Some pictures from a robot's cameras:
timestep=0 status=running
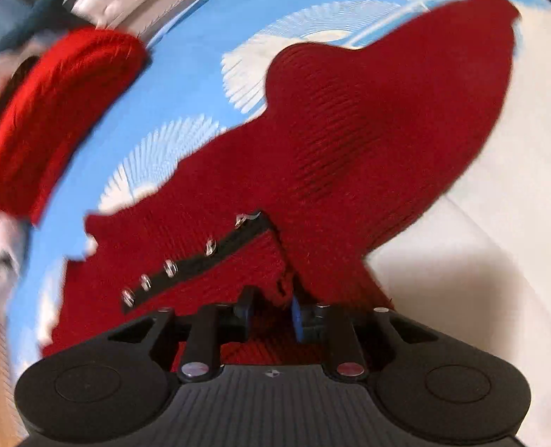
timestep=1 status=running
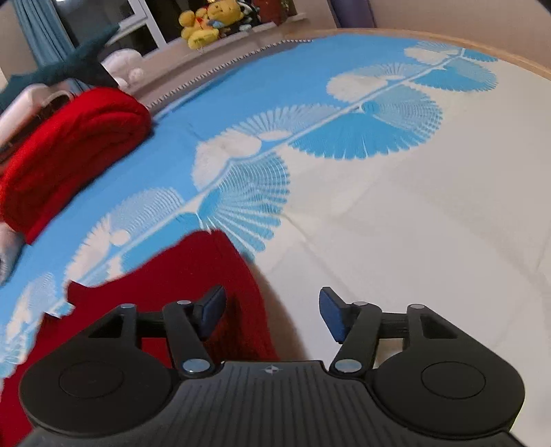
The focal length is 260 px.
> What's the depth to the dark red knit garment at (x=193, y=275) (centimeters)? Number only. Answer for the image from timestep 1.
20
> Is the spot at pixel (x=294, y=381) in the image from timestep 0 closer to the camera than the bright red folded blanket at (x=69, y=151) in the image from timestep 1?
Yep
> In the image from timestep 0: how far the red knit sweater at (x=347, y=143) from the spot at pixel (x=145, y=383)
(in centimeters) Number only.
16
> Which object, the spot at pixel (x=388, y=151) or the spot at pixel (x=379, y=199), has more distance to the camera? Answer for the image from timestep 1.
spot at pixel (x=388, y=151)
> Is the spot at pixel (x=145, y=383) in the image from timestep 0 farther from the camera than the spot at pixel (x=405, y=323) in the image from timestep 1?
Nope
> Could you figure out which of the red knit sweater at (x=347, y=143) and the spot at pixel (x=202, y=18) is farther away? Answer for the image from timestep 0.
spot at pixel (x=202, y=18)
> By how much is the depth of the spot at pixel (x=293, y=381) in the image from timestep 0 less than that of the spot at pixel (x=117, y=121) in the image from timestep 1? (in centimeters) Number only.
52
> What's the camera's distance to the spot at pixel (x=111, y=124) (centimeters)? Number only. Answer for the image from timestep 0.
44
